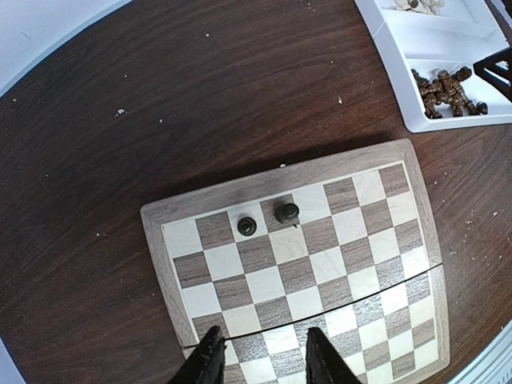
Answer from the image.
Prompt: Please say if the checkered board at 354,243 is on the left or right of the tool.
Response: right

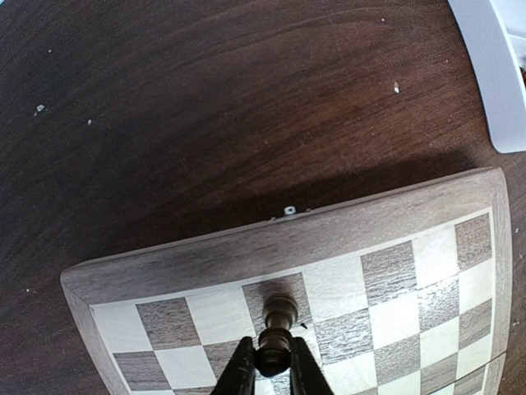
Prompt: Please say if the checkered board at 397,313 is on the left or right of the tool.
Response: right

